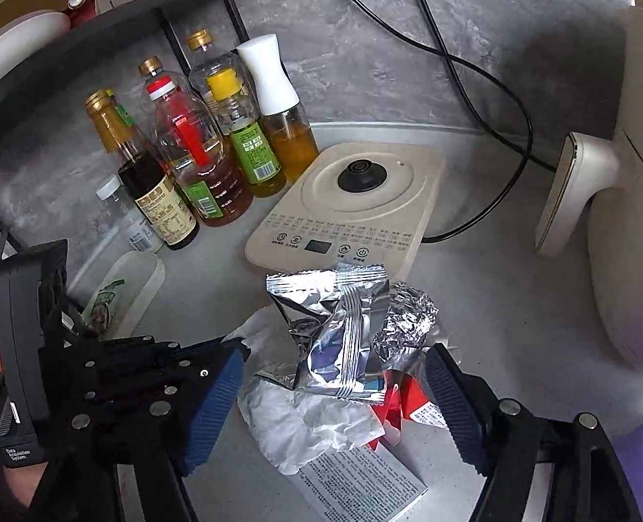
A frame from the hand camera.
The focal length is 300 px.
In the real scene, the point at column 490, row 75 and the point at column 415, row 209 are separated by 16.1 centimetres, point to point.
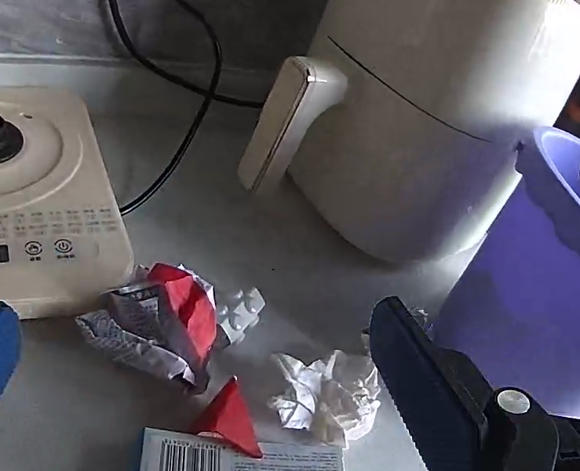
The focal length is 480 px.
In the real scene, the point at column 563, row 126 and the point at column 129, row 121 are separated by 75.0 centimetres, point to point.
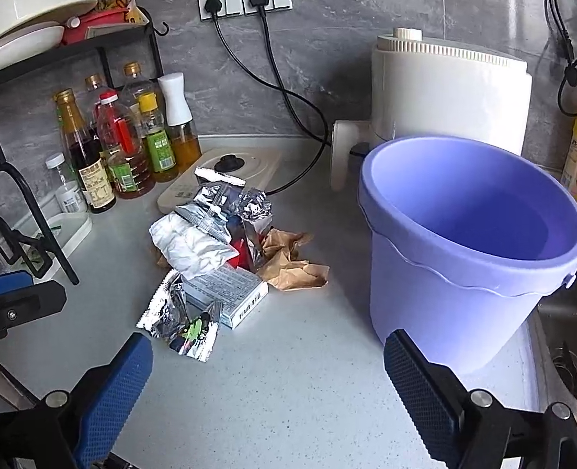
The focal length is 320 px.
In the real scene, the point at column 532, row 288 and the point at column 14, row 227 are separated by 73.2 centimetres, point to point.
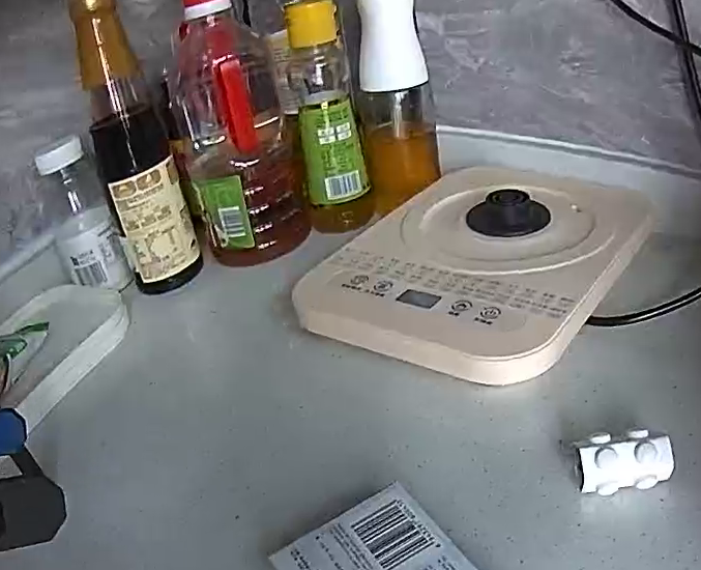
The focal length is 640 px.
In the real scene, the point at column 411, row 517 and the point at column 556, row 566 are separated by 6.3 centimetres, point to point.
